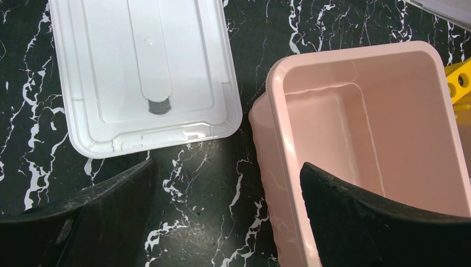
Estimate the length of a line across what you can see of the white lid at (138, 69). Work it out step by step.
Real size ≈ 22.4 cm
Endpoints: (60, 81), (231, 55)
Size in pixels = √((231 − 60)² + (81 − 55)²) = 173 px
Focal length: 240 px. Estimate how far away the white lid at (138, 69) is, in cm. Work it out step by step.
Depth = focal length × real size / size in pixels = 240 × 22.4 / 173 = 31.1 cm
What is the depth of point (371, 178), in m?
0.370
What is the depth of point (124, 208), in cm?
10.4
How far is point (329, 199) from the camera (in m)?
0.103
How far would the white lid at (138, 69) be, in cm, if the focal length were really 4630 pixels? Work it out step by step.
Depth = focal length × real size / size in pixels = 4630 × 22.4 / 173 = 599.5 cm
